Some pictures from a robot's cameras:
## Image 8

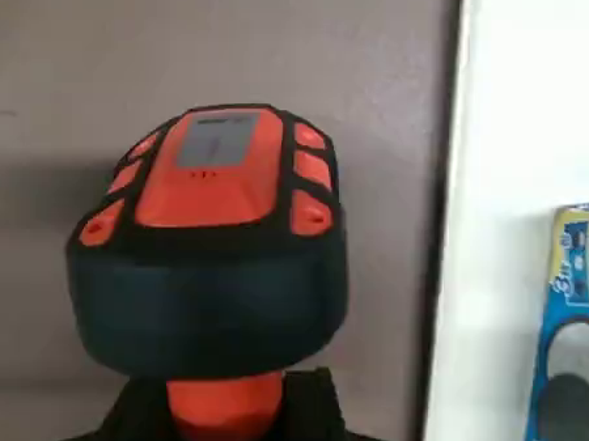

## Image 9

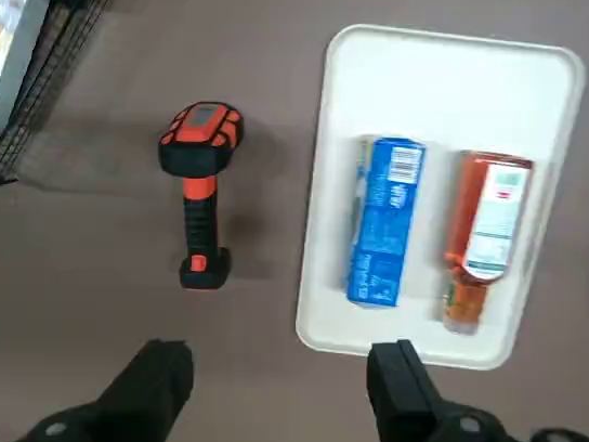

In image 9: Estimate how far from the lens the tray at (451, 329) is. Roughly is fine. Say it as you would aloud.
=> Forty-seven centimetres.
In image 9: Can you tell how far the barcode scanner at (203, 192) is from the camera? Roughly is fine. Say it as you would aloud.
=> Forty-two centimetres.
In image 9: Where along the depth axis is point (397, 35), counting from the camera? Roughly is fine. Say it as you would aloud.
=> Forty-three centimetres.
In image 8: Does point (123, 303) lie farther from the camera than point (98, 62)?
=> No.
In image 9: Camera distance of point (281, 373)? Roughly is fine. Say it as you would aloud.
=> Fifty-five centimetres.
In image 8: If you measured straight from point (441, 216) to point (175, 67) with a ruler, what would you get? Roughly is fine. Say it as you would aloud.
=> Thirteen centimetres.
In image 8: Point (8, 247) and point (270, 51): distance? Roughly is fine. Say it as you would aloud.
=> Fifteen centimetres.
